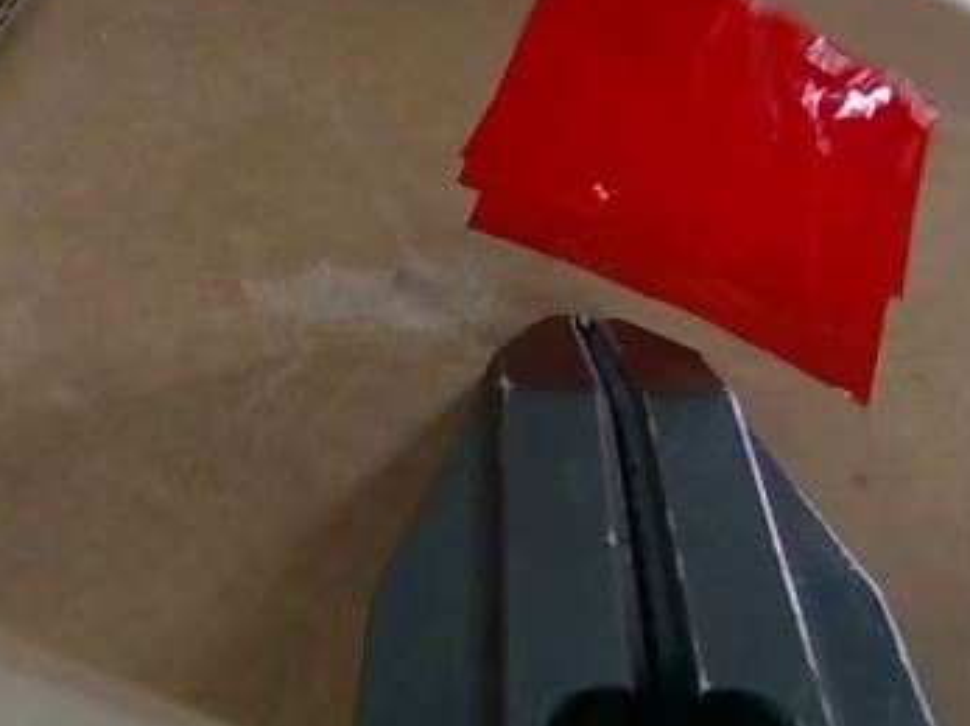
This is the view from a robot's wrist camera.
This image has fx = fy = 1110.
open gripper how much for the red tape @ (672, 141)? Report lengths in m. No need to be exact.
0.05 meters wide.
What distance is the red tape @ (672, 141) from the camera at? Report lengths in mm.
Its depth is about 115 millimeters.
